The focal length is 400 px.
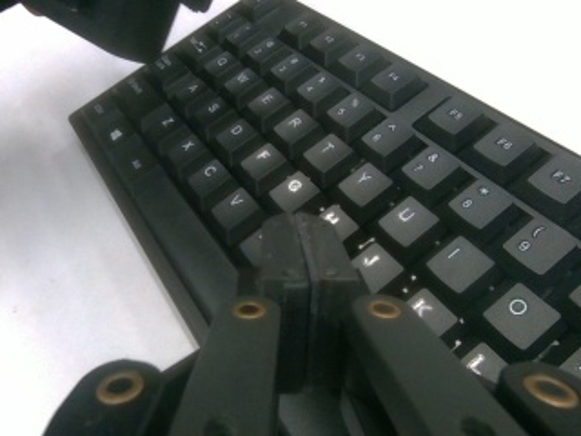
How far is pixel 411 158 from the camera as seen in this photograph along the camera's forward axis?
13.8 centimetres

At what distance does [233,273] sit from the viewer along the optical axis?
0.413 feet

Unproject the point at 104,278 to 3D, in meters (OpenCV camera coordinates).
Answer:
(-0.075, 0.025, 0.154)

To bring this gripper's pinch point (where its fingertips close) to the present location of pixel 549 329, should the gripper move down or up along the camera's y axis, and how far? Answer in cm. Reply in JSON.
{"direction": "down", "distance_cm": 2.1}

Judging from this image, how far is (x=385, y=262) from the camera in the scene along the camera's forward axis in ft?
0.387

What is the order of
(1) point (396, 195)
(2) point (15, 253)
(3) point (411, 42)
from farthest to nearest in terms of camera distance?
(3) point (411, 42) → (2) point (15, 253) → (1) point (396, 195)

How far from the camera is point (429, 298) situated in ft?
0.363

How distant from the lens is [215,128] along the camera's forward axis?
16.0cm

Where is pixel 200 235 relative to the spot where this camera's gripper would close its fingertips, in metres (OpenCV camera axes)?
(-0.031, 0.000, 0.024)

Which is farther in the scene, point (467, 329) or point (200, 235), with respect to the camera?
point (200, 235)

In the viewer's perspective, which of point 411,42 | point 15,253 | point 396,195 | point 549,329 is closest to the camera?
point 549,329

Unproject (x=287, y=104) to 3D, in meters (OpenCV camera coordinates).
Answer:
(-0.001, -0.045, 0.159)

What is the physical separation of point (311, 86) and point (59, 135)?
0.462 feet

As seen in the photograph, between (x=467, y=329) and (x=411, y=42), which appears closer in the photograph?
(x=467, y=329)

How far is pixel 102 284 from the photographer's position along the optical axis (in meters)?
0.153

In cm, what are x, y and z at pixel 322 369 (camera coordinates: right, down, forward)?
(0.6, 2.9, 7.7)

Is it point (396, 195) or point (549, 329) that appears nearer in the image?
point (549, 329)

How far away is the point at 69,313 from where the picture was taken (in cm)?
14.8

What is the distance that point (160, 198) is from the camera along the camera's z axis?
14.8cm

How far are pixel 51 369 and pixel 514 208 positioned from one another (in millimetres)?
165

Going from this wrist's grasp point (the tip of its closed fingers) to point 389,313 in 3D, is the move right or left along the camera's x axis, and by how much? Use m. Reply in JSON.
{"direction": "right", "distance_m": 0.017}

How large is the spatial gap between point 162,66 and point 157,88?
13mm

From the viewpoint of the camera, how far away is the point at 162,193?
14.9 centimetres

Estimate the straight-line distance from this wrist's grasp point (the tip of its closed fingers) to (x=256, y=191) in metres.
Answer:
0.036

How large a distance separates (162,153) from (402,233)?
0.099 meters

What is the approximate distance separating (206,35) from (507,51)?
141 mm

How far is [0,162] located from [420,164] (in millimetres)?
210
